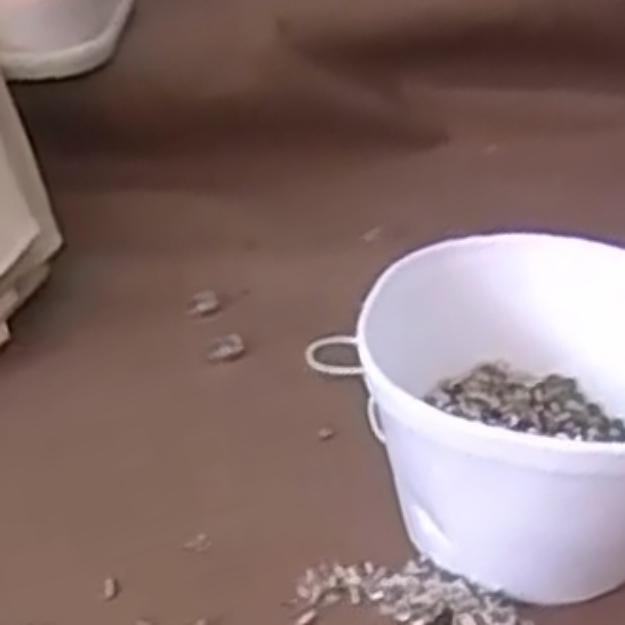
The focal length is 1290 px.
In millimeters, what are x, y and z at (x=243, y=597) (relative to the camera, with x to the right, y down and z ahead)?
(-23, 93, 416)

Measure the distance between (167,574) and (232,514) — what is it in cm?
3.7

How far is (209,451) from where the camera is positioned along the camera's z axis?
48.0cm

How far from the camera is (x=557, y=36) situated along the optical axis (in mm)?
747

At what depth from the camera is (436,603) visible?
412 millimetres

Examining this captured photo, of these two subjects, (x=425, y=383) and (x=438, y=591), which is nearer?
(x=438, y=591)

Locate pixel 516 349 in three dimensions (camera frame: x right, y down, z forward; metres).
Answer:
(0.076, 0.014, 0.481)

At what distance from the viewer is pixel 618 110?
73.6cm

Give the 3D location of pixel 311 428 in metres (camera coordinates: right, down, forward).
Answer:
(0.000, 0.045, 0.495)

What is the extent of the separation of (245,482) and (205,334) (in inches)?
3.74

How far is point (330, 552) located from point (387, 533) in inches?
0.86

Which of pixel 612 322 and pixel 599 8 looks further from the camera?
pixel 599 8

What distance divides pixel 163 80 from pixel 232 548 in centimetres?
26.1

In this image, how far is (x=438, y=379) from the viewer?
46.8 centimetres

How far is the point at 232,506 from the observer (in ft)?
1.487

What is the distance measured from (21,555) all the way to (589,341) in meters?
0.214

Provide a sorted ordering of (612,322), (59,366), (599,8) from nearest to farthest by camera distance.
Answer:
(612,322) → (59,366) → (599,8)

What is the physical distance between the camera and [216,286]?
0.575 m

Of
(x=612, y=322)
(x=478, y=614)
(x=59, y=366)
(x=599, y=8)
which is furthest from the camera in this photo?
(x=599, y=8)

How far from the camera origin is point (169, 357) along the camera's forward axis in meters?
0.526

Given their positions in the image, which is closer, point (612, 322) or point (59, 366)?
point (612, 322)

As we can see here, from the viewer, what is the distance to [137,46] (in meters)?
0.621

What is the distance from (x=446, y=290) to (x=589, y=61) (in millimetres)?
339
